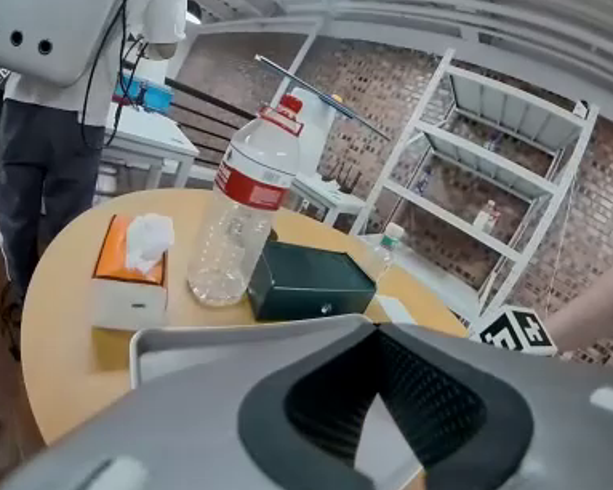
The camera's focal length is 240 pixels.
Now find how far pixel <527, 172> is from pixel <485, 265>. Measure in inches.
Just about 34.0 inches.
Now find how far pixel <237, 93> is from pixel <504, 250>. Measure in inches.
Just about 161.4 inches.
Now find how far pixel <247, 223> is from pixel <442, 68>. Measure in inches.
Just about 61.0 inches.
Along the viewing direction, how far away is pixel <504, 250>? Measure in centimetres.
Around 98.9 centimetres.
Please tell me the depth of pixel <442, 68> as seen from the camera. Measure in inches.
Close to 42.2 inches.
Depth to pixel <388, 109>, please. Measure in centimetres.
Around 198.6 centimetres.
